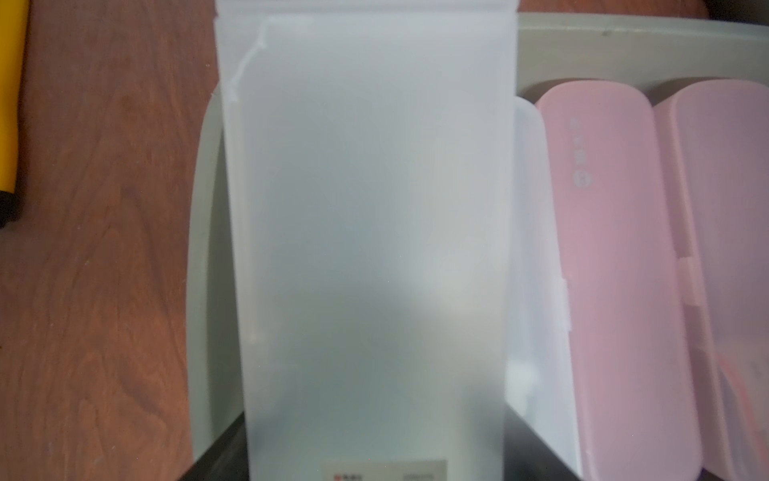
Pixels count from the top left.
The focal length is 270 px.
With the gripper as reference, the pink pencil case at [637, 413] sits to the right.
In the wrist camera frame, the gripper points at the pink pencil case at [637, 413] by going down.
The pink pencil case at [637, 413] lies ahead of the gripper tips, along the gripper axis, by 0.030 meters.
